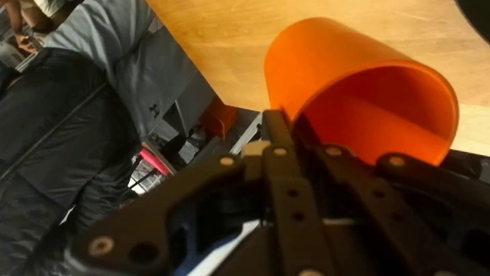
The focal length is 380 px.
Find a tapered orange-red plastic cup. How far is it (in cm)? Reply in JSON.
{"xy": [376, 103], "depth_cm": 20.1}
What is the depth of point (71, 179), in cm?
96.1
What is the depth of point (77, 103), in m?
0.965
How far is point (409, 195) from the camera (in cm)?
11.3
